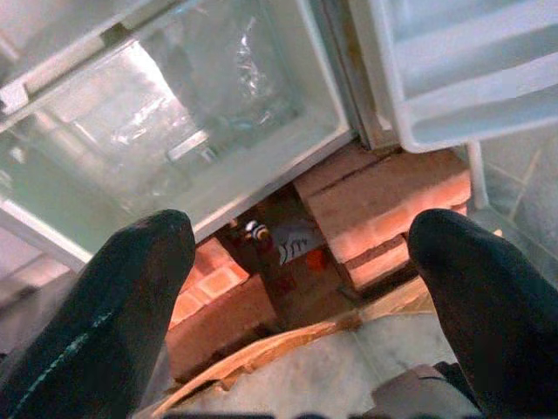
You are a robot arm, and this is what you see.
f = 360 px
[INFO] pixel column 163, row 43 distance to camera: 44.8 centimeters.
[INFO] depth to pixel column 112, row 58: 43.3 centimeters.
[INFO] pixel column 343, row 162 depth: 55.2 centimeters.
[INFO] spatial distance pixel column 68, row 102 to pixel column 187, row 18: 18.9 centimeters.
[INFO] measured depth of pixel column 187, row 18: 43.9 centimeters.
[INFO] camera range to pixel column 42, row 180: 46.9 centimeters.
[INFO] range pixel column 42, row 180 to pixel column 343, row 162: 42.6 centimeters.
[INFO] farther item, pixel column 178, row 141 vs pixel column 68, row 102: Pixel column 178, row 141.
